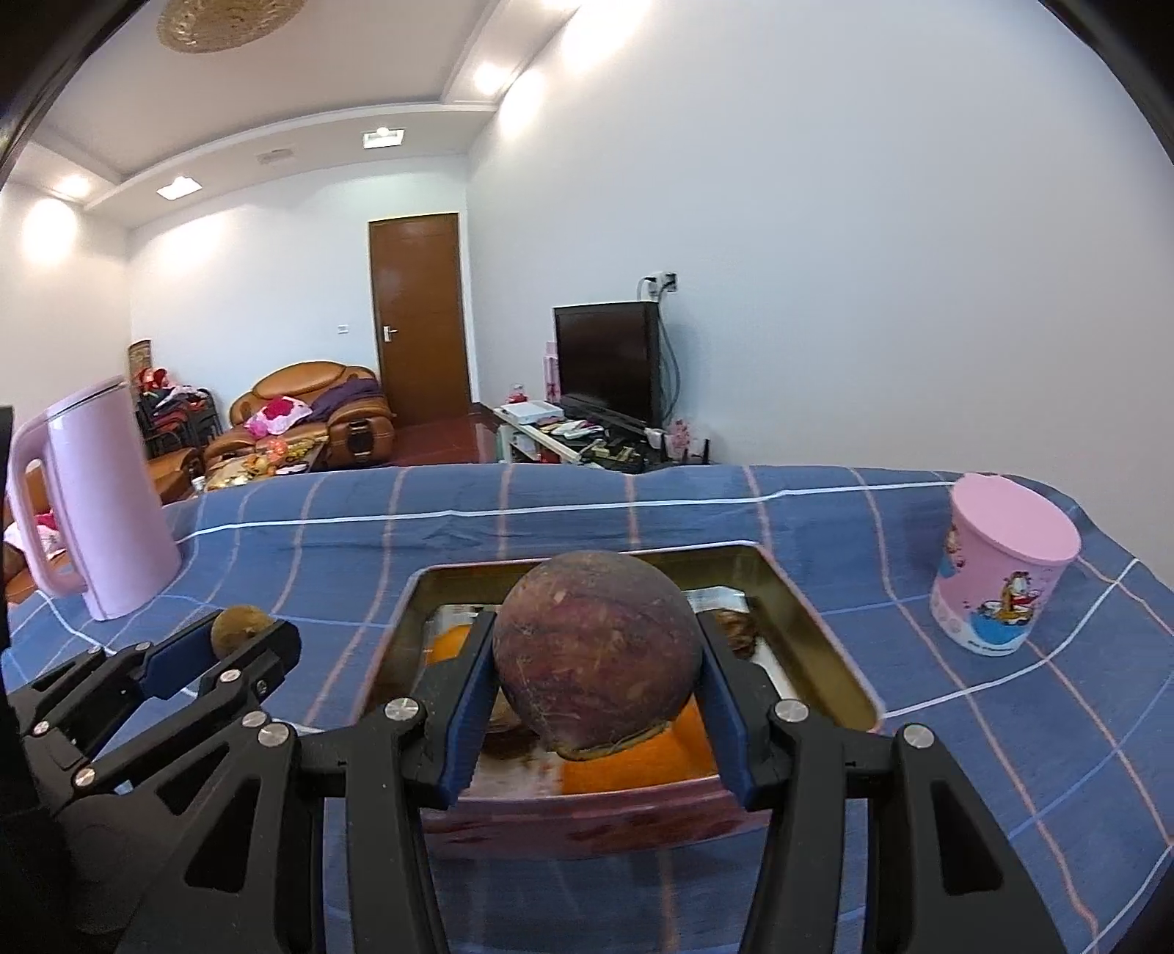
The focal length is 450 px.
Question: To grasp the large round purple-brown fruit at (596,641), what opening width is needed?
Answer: 46 millimeters

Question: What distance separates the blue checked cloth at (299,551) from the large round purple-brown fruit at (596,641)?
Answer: 331 millimeters

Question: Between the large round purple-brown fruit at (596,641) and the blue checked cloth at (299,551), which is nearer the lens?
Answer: The large round purple-brown fruit

